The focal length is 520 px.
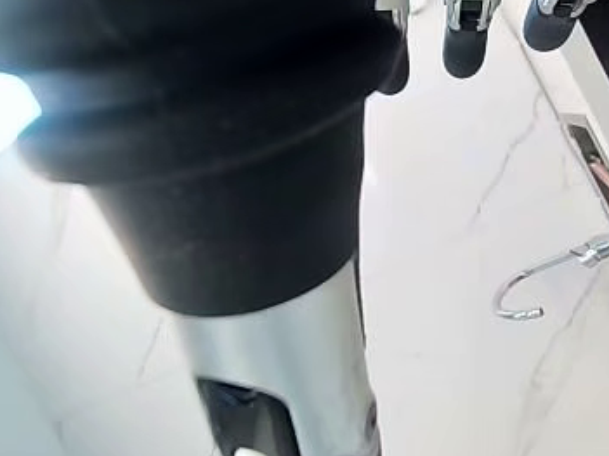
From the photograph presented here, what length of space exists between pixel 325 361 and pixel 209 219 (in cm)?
2.5

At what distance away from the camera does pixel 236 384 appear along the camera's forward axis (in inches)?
2.74

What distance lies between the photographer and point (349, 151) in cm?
6.0

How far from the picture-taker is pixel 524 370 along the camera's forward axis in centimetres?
120.6

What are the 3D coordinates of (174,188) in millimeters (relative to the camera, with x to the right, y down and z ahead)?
(-14, -4, 57)

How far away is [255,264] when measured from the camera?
0.061 meters

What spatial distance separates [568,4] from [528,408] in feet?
4.110

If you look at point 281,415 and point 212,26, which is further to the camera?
point 281,415

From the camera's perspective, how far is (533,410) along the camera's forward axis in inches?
47.75

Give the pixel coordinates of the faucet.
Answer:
(578, 255)

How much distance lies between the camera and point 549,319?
3.862 ft

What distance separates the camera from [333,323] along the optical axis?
0.069 m

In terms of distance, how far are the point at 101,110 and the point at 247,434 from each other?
45 mm

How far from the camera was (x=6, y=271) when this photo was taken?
137.7 cm

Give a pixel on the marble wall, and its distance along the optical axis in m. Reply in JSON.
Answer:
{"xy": [526, 448], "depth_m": 1.227}

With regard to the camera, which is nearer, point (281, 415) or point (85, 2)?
point (85, 2)

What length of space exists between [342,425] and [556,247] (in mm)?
1202

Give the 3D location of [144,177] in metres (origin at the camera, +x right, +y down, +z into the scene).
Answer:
(-0.017, -0.005, 0.057)
